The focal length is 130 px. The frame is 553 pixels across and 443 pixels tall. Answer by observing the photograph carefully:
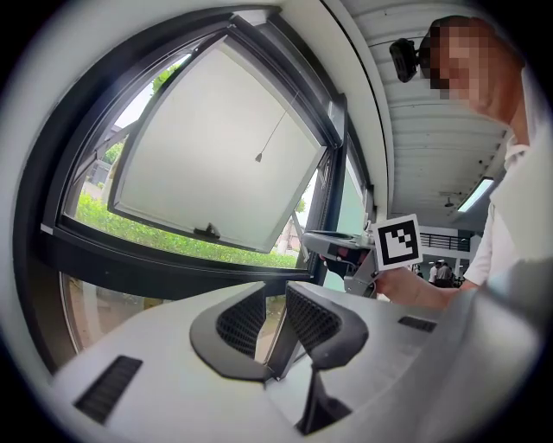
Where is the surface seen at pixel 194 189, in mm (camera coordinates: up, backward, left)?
(124, -461, 316)

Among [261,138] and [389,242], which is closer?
[389,242]

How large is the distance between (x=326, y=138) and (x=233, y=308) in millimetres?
876

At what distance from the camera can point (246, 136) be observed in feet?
1.641

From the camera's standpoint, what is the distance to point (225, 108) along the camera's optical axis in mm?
401

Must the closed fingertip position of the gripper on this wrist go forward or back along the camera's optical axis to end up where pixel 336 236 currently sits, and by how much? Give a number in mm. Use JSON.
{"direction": "forward", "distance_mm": 137}

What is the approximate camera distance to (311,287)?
0.286 feet

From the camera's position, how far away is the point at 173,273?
0.200 meters

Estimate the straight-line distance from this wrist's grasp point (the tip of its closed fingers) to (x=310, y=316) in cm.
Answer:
4.2

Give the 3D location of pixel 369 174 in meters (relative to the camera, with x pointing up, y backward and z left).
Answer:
(0.759, -1.807, -1.556)

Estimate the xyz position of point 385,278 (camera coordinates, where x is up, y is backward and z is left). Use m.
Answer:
(-0.093, -0.162, -0.178)

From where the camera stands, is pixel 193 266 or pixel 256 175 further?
pixel 256 175

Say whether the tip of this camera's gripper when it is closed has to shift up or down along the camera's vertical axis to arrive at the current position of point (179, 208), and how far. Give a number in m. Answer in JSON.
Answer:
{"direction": "up", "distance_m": 0.099}

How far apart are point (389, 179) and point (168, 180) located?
2857mm

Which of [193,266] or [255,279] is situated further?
[255,279]

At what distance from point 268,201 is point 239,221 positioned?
187mm

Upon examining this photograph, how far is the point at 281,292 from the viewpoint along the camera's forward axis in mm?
446

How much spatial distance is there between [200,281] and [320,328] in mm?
267

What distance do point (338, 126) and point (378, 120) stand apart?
0.723m

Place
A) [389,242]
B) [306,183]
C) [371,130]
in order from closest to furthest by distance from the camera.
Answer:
[389,242] → [306,183] → [371,130]

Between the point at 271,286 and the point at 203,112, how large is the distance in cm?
67.0

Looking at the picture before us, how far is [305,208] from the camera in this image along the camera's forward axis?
765 mm

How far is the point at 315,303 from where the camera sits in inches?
2.69

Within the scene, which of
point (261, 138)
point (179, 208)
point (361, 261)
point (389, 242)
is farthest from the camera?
point (261, 138)

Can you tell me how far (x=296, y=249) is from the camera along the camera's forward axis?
0.718 metres

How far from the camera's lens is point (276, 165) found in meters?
0.641

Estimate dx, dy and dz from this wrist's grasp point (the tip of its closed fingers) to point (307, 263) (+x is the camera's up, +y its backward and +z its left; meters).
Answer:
(-0.161, -0.508, -0.152)
